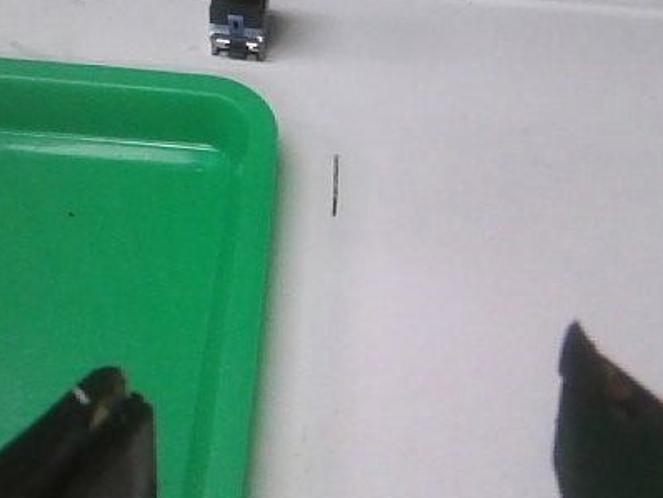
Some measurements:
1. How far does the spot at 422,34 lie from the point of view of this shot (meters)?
0.474 meters.
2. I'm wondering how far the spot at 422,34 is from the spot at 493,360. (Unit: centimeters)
20.6 centimeters.
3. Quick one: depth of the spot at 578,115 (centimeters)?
44.9 centimeters.
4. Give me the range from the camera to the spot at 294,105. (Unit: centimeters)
43.7 centimeters.
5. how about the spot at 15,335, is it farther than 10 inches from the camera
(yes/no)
Yes.
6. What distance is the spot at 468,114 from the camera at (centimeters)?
44.4 centimeters.
